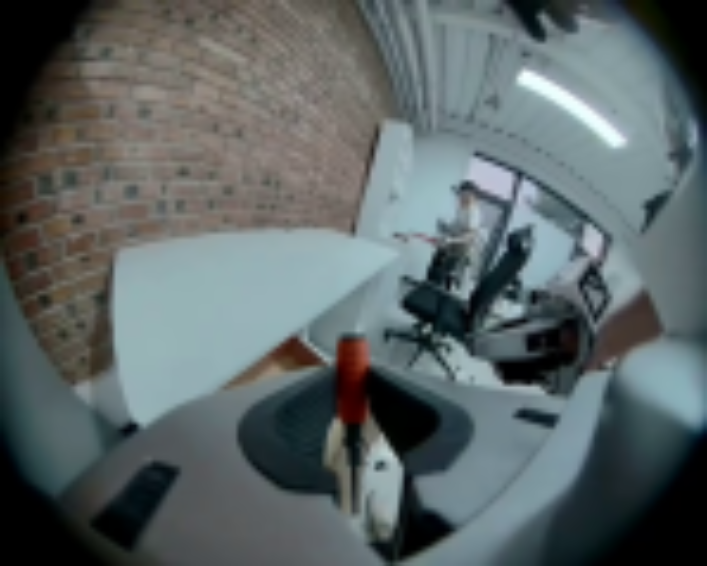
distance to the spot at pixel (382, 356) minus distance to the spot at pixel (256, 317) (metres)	0.958
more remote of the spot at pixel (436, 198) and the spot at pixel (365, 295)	spot at pixel (436, 198)
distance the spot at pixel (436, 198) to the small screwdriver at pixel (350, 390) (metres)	3.006
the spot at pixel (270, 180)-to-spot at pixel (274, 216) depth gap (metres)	0.124
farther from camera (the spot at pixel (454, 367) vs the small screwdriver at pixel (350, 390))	spot at pixel (454, 367)
